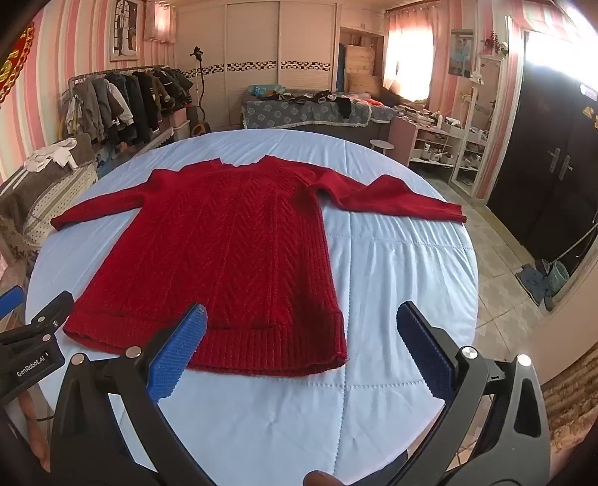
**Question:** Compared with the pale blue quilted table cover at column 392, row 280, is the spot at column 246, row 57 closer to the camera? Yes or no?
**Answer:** no

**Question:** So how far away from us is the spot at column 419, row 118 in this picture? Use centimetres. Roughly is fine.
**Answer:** 200 cm

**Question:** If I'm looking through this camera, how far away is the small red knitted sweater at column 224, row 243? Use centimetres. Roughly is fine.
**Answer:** 36 cm

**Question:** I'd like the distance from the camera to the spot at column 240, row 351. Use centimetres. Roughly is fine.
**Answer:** 23 cm

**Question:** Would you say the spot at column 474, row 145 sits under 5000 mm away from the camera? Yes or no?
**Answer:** yes

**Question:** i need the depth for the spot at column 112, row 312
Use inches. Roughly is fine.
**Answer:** 9 in

